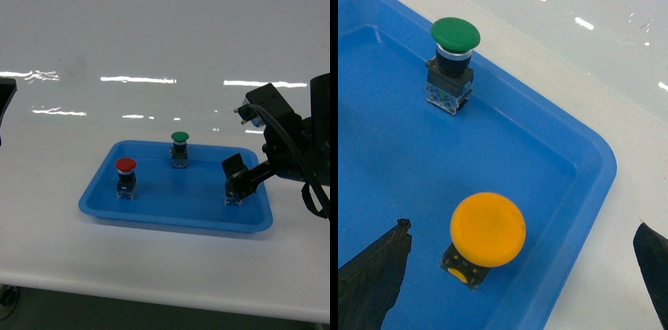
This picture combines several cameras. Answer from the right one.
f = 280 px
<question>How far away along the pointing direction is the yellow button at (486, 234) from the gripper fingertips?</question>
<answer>~2.5 cm.</answer>
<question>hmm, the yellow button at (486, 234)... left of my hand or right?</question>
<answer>Left.</answer>
